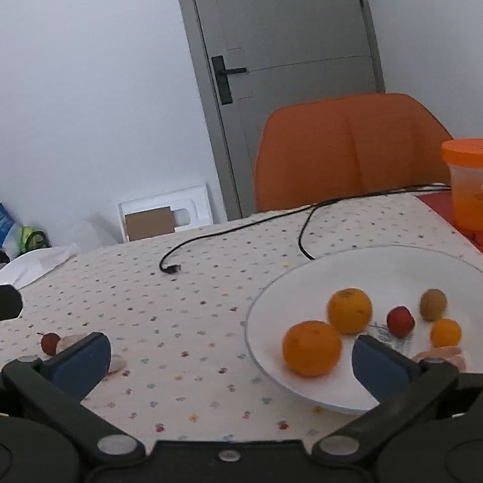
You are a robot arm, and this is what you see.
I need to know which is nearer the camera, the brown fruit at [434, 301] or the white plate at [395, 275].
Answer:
The brown fruit
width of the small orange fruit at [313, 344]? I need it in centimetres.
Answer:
4.1 cm
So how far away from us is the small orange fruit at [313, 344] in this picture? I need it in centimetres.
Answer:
24.3 cm
